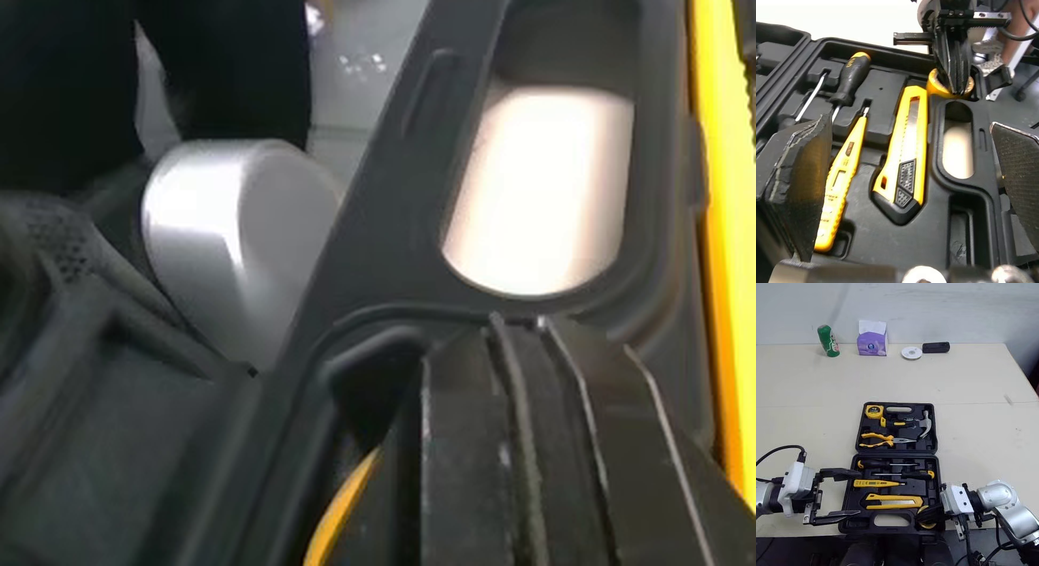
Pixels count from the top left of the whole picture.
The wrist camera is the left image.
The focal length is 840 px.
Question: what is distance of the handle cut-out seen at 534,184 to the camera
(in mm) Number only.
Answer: 143

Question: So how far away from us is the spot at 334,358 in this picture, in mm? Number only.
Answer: 108

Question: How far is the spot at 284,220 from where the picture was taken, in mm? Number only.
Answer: 341

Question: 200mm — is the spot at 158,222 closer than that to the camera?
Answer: No

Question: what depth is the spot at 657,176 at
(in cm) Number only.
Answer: 12.4

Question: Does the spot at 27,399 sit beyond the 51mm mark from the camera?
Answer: Yes

